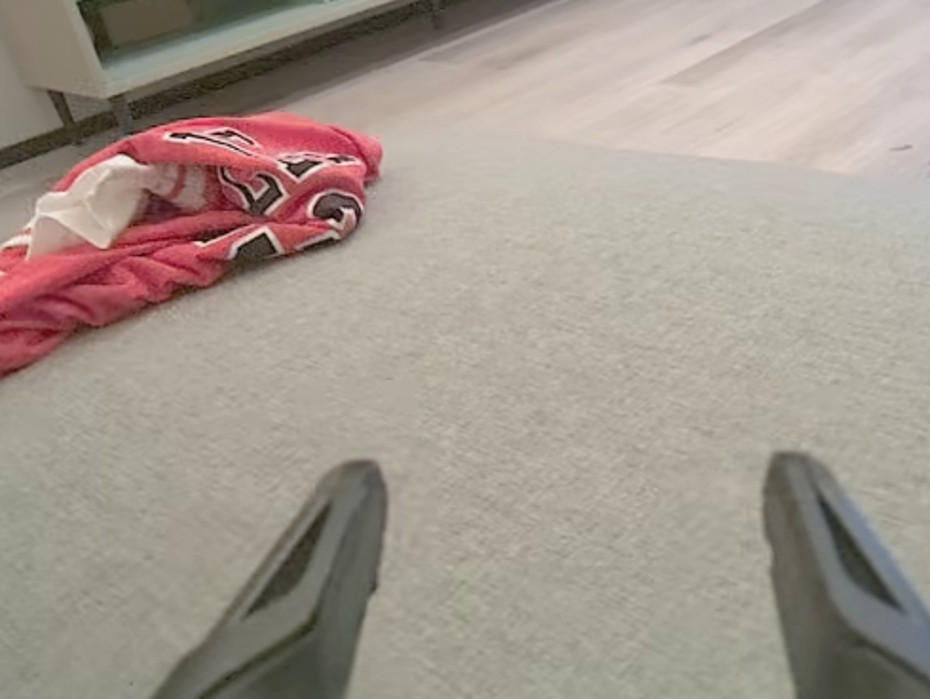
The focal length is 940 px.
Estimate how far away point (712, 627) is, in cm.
20.0
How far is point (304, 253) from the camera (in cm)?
41.4
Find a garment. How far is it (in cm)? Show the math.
Location: (141, 234)
Endpoints: (59, 183), (115, 322)
Apparent span = √((115 - 59)² + (322 - 183)²) = 150 px
Real span ≈ 6.1 cm
Depth = focal length × real span / apparent span = 940 × 6.1 / 150 = 38.2 cm
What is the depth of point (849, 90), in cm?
164.7
